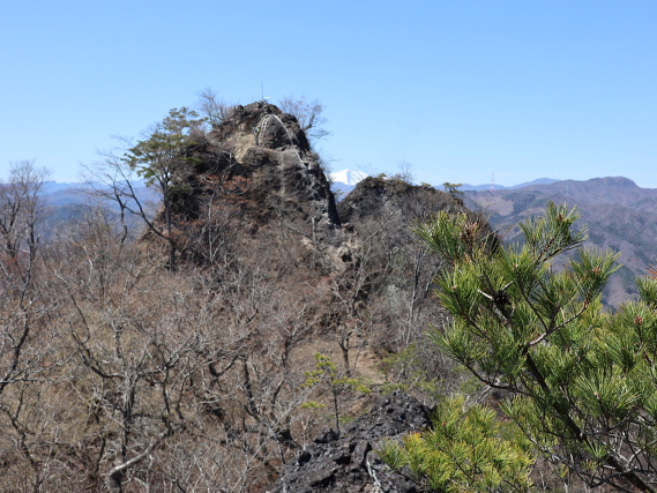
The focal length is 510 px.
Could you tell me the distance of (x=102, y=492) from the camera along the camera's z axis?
422 inches

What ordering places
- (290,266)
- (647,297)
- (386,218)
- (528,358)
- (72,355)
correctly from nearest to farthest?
(528,358)
(647,297)
(72,355)
(290,266)
(386,218)

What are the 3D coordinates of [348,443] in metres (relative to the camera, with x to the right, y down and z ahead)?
(0.23, 2.34, 6.02)

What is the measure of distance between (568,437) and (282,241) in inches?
788

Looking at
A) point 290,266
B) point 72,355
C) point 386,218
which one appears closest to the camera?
point 72,355

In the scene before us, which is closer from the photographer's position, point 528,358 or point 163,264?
point 528,358

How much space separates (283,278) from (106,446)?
9764mm

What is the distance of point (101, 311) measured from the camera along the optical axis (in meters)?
13.7

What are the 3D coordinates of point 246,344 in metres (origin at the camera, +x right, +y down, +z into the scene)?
(-2.11, 2.53, 13.16)

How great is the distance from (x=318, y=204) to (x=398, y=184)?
6.08 metres

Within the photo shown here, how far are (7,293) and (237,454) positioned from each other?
35.1 ft

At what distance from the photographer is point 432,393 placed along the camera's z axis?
13564 millimetres

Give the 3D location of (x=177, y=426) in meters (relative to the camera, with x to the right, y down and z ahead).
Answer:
(-3.28, 3.91, 11.11)

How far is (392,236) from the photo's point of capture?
81.0 ft

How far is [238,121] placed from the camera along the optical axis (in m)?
28.8

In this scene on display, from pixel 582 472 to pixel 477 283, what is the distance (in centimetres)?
147

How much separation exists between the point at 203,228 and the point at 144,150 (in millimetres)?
4668

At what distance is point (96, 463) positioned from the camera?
1133cm

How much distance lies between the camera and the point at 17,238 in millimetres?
25125

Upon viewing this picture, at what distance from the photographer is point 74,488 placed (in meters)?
9.84

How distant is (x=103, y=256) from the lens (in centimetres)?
2006
